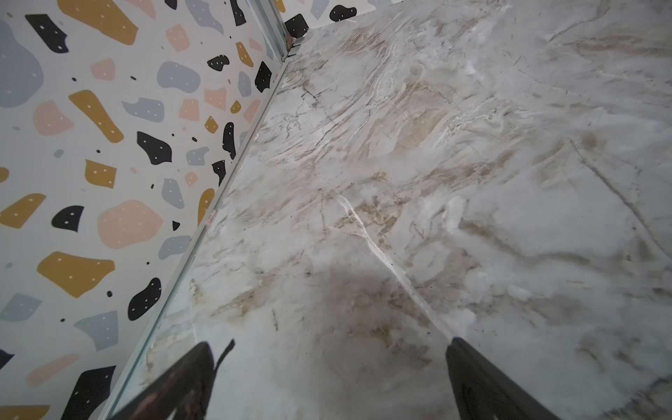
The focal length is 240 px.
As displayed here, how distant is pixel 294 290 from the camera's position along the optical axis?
0.20 metres

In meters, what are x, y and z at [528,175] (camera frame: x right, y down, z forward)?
(0.145, -0.030, 0.174)

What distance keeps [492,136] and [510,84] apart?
2.47 inches

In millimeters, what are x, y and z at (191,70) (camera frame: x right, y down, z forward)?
(-199, -194, 332)

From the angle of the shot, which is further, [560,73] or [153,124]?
[153,124]

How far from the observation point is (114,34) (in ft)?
0.85

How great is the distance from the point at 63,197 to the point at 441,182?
35.4 centimetres

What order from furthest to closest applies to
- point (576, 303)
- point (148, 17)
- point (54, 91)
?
point (148, 17), point (54, 91), point (576, 303)

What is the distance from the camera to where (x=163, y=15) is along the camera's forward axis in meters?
0.30

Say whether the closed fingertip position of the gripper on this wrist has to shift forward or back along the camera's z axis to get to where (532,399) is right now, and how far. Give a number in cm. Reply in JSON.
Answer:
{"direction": "back", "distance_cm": 3.0}

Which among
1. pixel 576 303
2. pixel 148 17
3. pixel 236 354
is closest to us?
pixel 576 303

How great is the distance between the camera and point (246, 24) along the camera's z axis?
1.351 ft

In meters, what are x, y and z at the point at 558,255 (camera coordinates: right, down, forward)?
(0.139, 0.021, 0.145)

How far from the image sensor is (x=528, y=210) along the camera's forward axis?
163 millimetres

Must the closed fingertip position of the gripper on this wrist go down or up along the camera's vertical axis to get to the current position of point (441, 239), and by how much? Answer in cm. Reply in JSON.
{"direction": "up", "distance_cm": 3.6}

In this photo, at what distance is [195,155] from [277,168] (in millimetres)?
152

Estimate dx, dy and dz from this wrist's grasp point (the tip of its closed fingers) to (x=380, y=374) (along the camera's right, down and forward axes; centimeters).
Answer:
(3.0, 4.1, 5.2)

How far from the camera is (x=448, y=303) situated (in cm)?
15.3

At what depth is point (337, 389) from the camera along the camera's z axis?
0.497 feet

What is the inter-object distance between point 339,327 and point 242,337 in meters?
0.08

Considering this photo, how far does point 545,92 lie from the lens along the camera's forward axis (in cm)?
20.3

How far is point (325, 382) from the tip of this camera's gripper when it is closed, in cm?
7.9

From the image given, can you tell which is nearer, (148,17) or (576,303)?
(576,303)

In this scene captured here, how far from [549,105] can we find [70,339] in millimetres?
490

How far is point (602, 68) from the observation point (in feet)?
0.64

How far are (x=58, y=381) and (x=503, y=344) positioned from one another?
0.39 meters
